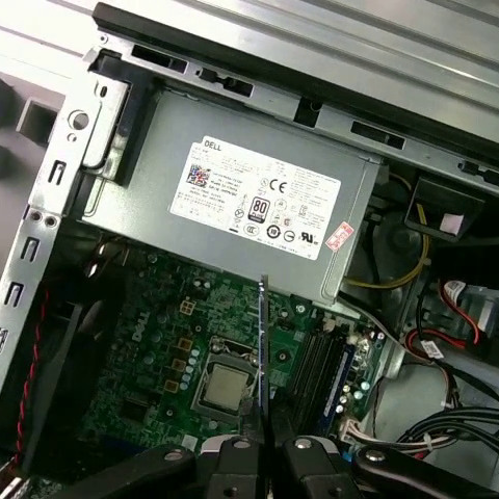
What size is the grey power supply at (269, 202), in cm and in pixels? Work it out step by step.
True size ~ 11.6 cm
Edge pixels: (139, 156), (356, 233)
Size in the image = sqrt((356 - 139)**2 + (233 - 156)**2) = 230 px
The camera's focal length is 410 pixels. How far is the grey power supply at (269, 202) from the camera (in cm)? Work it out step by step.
Depth = focal length * true size / size in the image = 410 * 11.6 / 230 = 20.7 cm
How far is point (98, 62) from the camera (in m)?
0.195
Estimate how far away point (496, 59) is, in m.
0.371
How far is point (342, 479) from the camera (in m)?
0.095
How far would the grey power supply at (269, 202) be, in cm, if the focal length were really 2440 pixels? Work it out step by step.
Depth = focal length * true size / size in the image = 2440 * 11.6 / 230 = 123.1 cm
